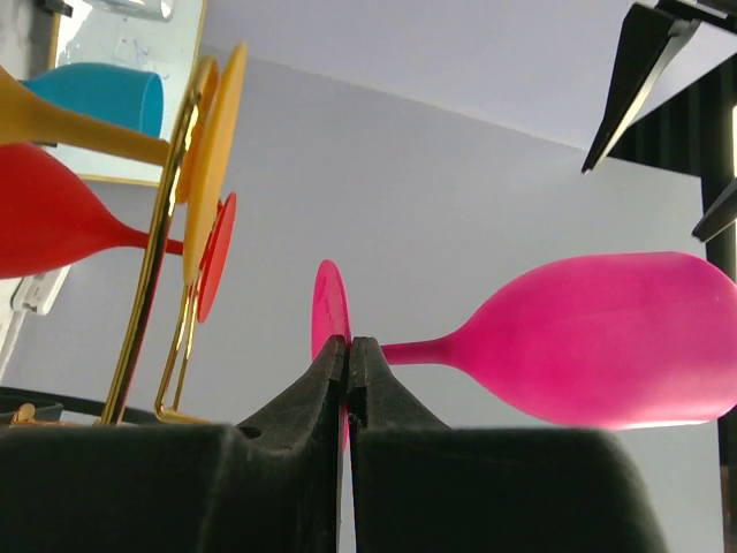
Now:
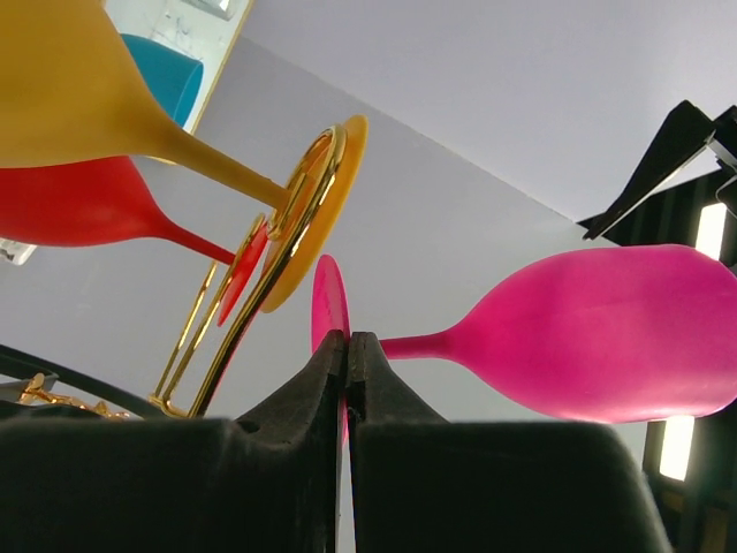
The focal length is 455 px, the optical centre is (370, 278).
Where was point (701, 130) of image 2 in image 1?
moved
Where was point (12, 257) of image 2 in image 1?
[35, 309]
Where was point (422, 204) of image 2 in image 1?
[423, 169]
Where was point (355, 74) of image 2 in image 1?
[325, 53]
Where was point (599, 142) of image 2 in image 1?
[593, 58]
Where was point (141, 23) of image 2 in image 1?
[98, 53]
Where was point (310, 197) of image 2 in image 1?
moved
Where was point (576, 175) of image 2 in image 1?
[578, 101]
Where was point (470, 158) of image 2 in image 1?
[463, 111]
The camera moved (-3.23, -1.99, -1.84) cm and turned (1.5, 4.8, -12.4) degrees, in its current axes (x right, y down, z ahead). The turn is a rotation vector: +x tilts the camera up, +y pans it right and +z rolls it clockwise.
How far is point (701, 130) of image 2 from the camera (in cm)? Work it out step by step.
Same point in image 1: it moved, so can't triangulate
Depth by eye ≈ 21.7 cm
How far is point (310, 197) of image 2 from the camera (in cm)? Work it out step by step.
Same point in image 1: it moved, so can't triangulate
Depth by eye ≈ 12.7 cm
